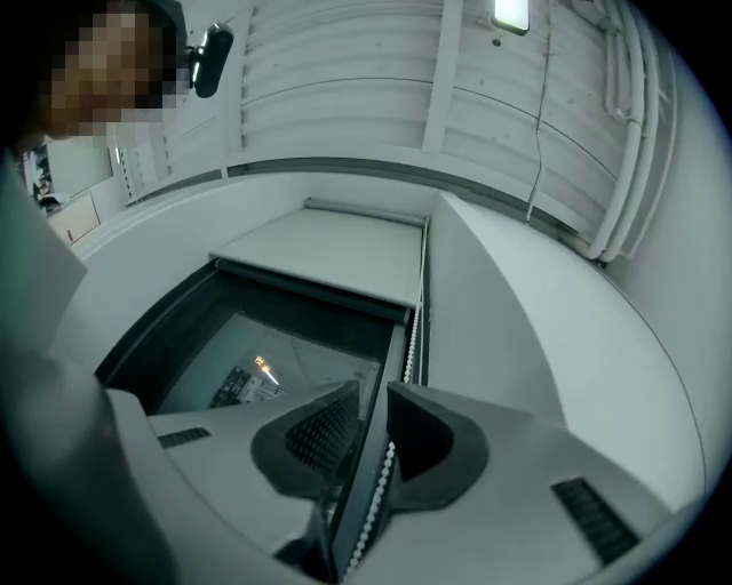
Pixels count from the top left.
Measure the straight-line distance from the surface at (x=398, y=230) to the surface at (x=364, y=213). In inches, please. 8.8
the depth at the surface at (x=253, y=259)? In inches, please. 19.1
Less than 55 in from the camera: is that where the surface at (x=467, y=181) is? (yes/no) Yes.
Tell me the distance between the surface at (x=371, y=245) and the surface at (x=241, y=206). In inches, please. 20.9
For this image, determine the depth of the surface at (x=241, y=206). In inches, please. 21.3
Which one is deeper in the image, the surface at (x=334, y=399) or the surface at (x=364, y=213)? surface at (x=364, y=213)
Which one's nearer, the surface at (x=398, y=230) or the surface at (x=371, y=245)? surface at (x=371, y=245)
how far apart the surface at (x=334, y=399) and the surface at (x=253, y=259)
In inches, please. 21.6
